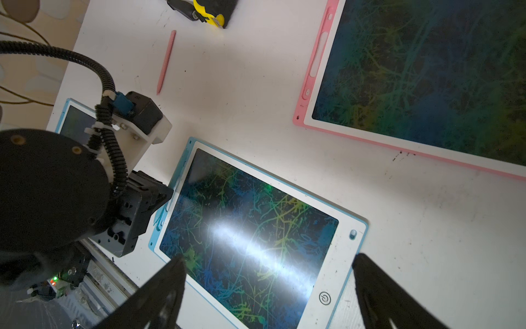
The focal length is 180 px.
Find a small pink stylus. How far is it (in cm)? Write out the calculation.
Pixel: (172, 36)
Opposite edges: (157, 94), (174, 30)
Apparent span = √((174 − 157)² + (94 − 30)²) = 66 px
True span ≈ 11.9 cm
Distance = focal length × true span / apparent span = 180 × 11.9 / 66 = 32.5 cm
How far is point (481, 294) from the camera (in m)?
0.169
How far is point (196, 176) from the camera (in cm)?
29.0
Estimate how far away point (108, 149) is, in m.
0.171
